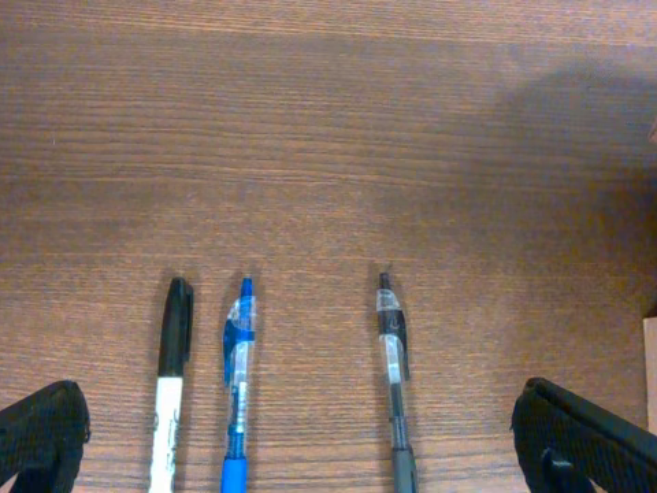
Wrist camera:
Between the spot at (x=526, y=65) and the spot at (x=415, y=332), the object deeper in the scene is the spot at (x=526, y=65).
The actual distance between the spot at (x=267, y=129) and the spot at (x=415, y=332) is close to 14.6 cm.
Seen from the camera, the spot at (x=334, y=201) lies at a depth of 25.8 cm.
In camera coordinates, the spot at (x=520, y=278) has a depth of 25.4 cm.
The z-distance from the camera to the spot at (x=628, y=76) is 29.8 cm.
